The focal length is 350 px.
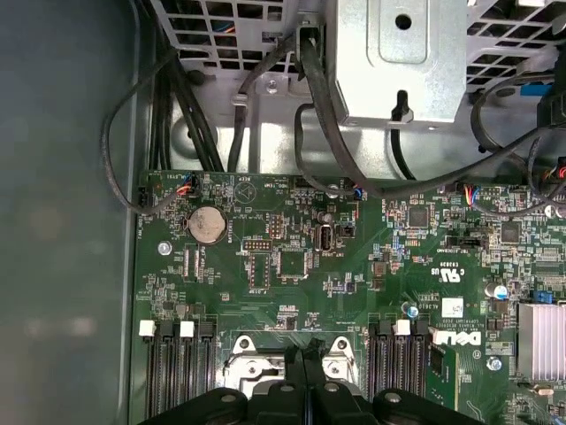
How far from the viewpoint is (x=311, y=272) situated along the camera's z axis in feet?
0.668

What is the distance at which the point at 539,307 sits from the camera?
7.89 inches

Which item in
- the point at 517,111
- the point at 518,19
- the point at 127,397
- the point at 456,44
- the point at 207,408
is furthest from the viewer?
the point at 517,111

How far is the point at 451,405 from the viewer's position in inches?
6.89

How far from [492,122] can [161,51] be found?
211 mm

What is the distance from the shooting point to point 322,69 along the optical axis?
13.5cm

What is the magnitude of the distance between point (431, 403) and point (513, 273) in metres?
0.148

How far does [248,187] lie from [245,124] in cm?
4.4

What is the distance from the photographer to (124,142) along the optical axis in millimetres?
182

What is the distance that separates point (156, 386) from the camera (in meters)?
0.193

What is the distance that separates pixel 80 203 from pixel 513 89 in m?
0.256

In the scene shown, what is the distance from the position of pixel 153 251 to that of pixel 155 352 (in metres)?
0.056

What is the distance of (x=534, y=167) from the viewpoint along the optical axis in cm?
22.2

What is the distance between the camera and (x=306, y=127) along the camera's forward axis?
0.694 ft

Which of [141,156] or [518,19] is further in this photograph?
[141,156]

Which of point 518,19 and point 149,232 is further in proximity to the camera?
point 149,232

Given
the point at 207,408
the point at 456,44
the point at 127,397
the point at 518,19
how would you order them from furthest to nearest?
the point at 127,397, the point at 518,19, the point at 456,44, the point at 207,408

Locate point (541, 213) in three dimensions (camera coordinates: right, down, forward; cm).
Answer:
(16.0, -0.2, 21.4)

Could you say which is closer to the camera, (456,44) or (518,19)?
(456,44)

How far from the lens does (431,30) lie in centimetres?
12.6

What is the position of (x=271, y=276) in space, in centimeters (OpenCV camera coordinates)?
(-0.6, 3.4, 20.2)

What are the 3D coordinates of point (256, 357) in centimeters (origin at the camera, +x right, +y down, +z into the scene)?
(-1.4, 7.8, 19.5)

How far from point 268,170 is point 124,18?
4.32 inches
